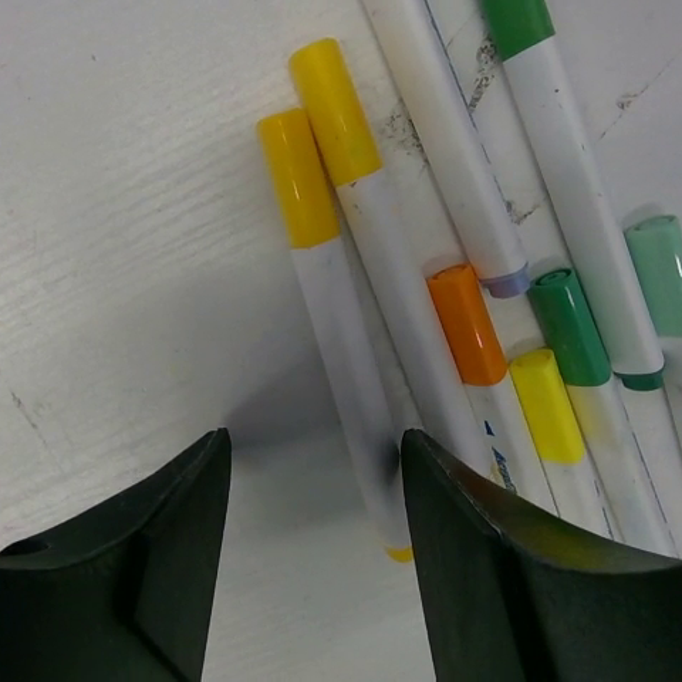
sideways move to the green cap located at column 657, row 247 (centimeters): 9 to the right
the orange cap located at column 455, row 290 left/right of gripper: right
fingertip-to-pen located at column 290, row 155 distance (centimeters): 7
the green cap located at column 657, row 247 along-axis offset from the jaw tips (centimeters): 3
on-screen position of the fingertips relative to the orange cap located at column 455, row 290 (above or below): below
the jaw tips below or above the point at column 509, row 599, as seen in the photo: above
